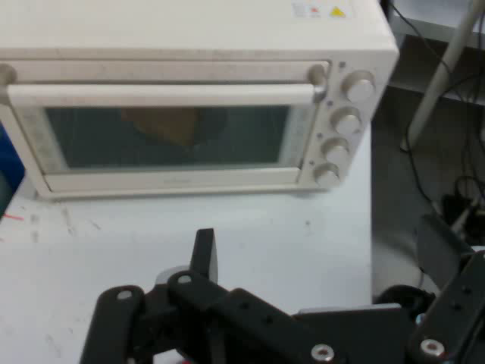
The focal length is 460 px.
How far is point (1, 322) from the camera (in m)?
0.649
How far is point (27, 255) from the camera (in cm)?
71.3
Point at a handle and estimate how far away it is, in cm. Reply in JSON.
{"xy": [23, 95], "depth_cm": 49.9}
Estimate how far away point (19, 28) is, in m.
0.527
